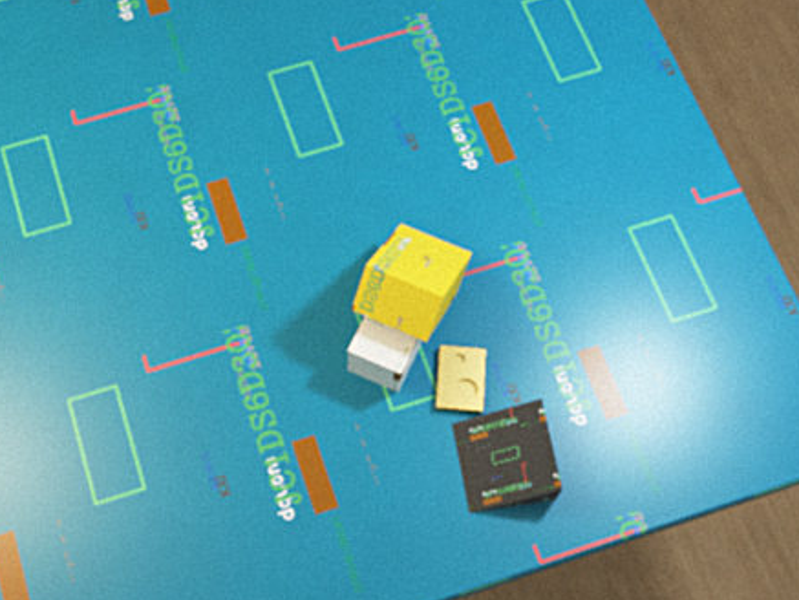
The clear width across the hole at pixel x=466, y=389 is 2.2 centimeters.
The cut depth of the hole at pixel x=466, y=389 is 0.4 centimeters.
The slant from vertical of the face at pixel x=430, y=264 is 49 degrees.
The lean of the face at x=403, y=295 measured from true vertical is 41 degrees.
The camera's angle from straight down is 23 degrees.
